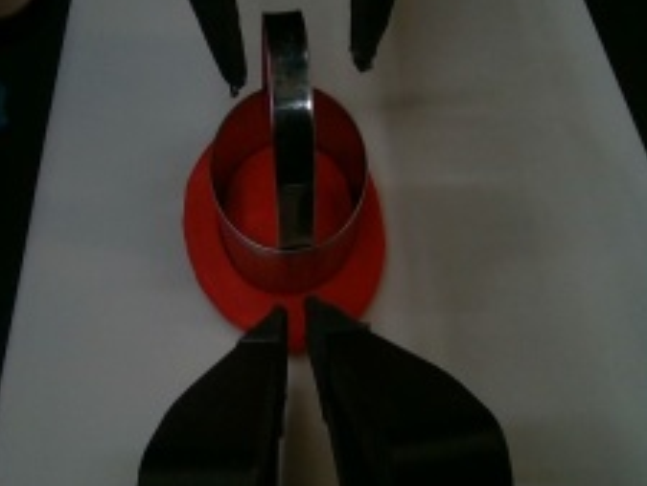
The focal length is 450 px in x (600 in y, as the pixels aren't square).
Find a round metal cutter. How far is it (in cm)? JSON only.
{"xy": [288, 191], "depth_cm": 12.4}
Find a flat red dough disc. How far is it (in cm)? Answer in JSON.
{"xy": [222, 254], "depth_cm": 15.8}
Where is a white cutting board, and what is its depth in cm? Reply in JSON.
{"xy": [496, 312], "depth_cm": 16.8}
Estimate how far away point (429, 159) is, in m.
0.192
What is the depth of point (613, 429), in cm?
15.2
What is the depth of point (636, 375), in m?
0.158
